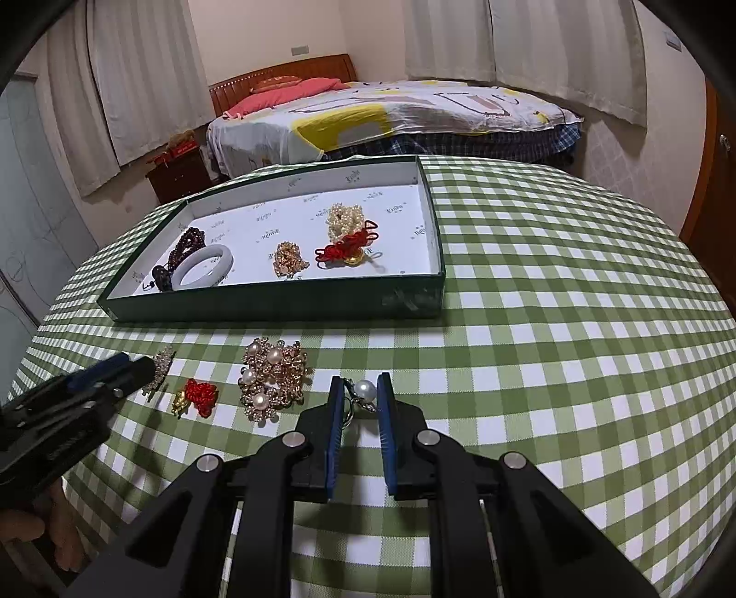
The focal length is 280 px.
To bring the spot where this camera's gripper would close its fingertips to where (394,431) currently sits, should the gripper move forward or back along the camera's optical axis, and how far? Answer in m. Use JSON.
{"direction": "back", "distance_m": 0.049}

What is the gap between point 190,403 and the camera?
152mm

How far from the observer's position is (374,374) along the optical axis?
0.494 feet

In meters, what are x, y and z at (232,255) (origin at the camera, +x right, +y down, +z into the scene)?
(-0.122, -0.058, 0.249)

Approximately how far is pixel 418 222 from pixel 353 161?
0.122 meters

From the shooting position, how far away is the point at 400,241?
0.226m

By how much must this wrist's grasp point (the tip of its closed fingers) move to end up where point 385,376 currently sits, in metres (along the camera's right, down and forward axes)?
(0.010, -0.011, -0.013)

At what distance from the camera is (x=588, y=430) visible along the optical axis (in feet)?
0.334

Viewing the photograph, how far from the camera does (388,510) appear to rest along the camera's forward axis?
10.2 cm

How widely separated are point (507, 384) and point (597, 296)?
4.64 inches

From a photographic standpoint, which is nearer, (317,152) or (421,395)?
(421,395)

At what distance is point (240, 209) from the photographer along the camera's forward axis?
13.19 inches

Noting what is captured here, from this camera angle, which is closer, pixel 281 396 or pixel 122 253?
pixel 281 396

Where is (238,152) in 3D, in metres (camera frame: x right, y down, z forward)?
(-0.485, -0.654, 0.922)

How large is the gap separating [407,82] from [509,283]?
7.137ft

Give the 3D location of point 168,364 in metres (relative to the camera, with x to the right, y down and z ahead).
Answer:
(-0.142, 0.036, 0.174)

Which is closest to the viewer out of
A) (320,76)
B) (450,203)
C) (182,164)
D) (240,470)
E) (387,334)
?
(240,470)

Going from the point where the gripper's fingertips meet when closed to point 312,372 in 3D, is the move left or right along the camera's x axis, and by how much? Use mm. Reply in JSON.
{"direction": "left", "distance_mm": 27}

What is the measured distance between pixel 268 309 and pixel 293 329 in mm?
21

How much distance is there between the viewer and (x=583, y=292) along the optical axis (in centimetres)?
16.2

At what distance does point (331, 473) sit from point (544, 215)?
0.301m

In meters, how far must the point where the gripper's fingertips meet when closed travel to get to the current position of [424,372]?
0.039

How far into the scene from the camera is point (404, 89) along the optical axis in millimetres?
929

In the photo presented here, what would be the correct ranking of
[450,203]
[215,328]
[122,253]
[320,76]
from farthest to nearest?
[320,76], [122,253], [450,203], [215,328]

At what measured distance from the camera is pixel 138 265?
0.859ft

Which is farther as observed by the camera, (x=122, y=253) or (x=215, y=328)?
(x=122, y=253)
